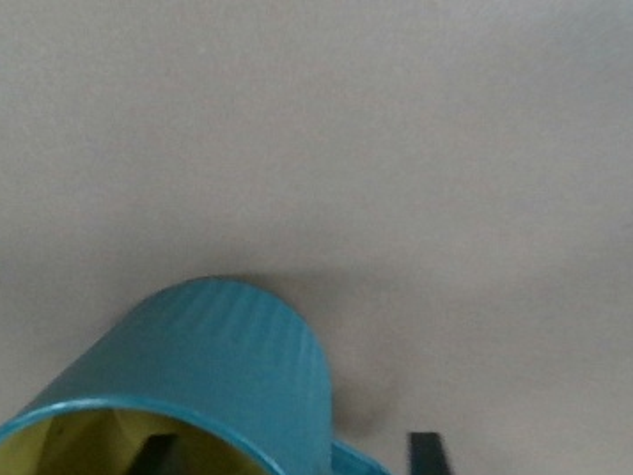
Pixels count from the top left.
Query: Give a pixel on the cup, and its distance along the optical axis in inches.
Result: (220, 389), 5.5 inches
